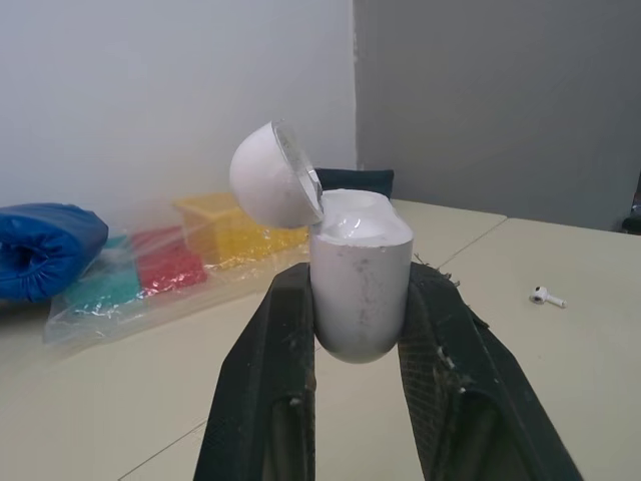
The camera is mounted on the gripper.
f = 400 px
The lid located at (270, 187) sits 7.1cm from the camera.
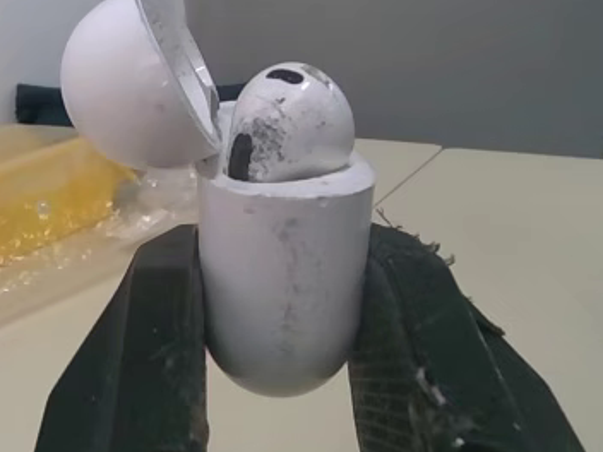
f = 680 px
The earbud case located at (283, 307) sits 7.5cm from the camera.
